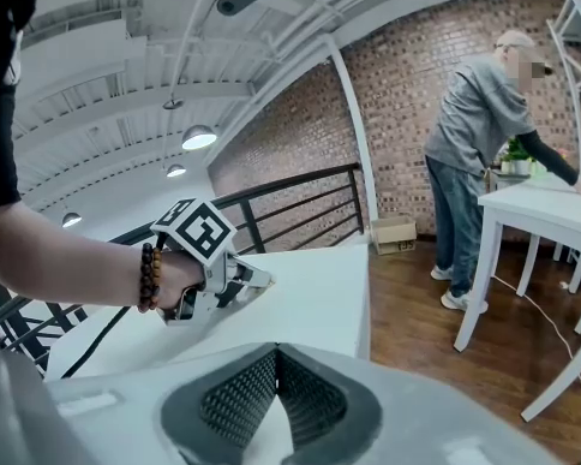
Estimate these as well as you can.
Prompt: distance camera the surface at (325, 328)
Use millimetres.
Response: Maybe 191 millimetres.

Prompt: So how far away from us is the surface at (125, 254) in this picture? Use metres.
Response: That's 0.155 metres.

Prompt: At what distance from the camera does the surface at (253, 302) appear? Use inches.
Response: About 11.2 inches from the camera.

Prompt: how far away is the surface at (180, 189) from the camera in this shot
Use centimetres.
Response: Depth: 510.4 centimetres.

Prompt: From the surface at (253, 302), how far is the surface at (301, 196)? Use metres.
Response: I'd say 2.903 metres.

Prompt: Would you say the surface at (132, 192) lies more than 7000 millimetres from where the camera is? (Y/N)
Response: N

